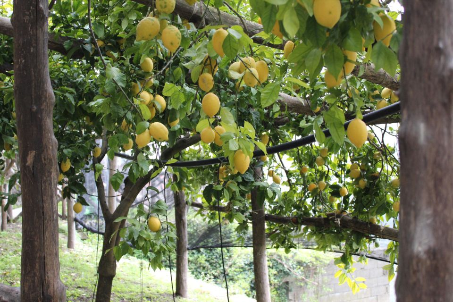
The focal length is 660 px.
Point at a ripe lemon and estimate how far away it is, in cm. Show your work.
Location: (384, 29)
Edge pixels: (383, 43), (386, 14)
Apparent span = sqrt((386 - 383)^2 + (43 - 14)^2) = 29 px
Real span: about 8.2 cm
Distance from the camera = focal length * real span / apparent span = 660 * 8.2 / 29 = 186.6 cm
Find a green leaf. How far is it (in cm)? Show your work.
Location: (384, 58)
Edge pixels: (374, 44), (394, 74)
Apparent span = sqrt((394 - 374)^2 + (74 - 44)^2) = 36 px
Real span: about 10.5 cm
Distance from the camera = focal length * real span / apparent span = 660 * 10.5 / 36 = 192.5 cm
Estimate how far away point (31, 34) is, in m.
2.647
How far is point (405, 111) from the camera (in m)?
1.582
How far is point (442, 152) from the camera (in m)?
1.543
